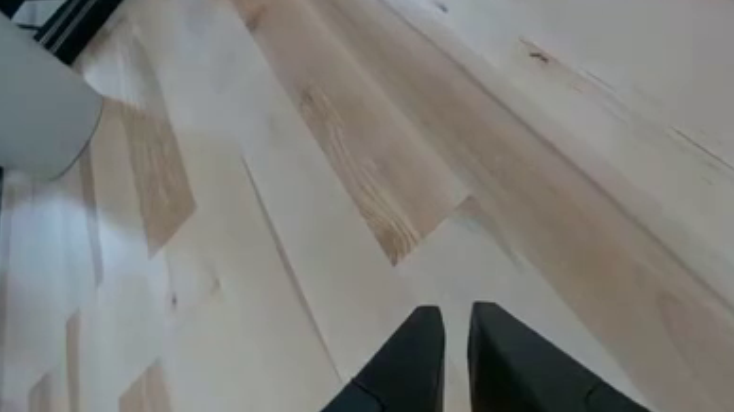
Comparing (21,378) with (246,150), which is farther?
(21,378)

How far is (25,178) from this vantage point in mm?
613

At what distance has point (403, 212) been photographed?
26.0 centimetres

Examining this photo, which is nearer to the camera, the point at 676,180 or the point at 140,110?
the point at 676,180

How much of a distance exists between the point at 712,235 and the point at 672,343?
34 millimetres

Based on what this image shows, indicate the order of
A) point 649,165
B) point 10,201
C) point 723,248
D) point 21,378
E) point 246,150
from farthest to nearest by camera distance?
1. point 10,201
2. point 21,378
3. point 246,150
4. point 649,165
5. point 723,248

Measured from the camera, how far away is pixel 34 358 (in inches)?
16.84

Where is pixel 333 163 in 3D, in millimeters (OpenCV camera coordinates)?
(-16, -21, 306)

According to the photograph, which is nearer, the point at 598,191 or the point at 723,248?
the point at 723,248

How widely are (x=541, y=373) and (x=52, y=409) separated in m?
0.39

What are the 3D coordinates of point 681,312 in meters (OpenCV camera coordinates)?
(0.090, 0.031, 0.171)

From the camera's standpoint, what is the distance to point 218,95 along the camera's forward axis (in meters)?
0.42

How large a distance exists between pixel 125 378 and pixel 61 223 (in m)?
0.21

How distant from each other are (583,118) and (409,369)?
17.0 cm

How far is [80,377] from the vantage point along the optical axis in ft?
1.23

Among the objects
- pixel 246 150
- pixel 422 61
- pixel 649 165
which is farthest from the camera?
pixel 246 150

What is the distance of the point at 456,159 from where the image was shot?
0.834ft

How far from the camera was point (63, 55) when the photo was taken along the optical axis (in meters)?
0.68

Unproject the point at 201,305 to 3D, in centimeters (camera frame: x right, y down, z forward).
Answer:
(-8.6, 5.2, 32.4)

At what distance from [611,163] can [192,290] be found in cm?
22.9

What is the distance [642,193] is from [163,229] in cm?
28.9

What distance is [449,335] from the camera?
0.09 metres

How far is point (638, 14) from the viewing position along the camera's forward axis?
0.23 metres
